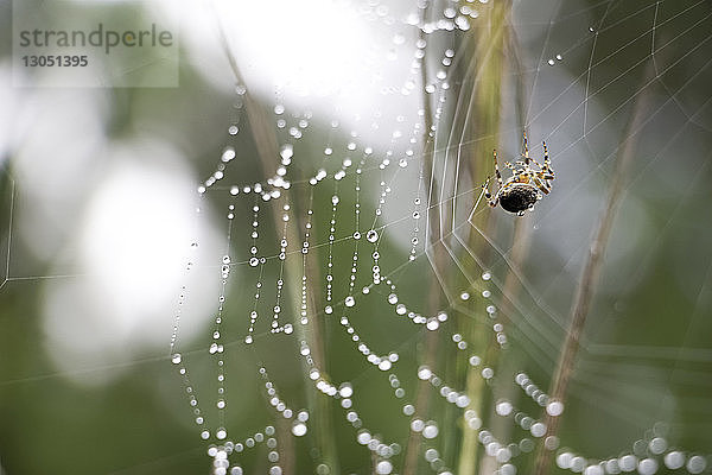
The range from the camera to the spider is 19.9 cm.
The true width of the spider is 1.2 cm.
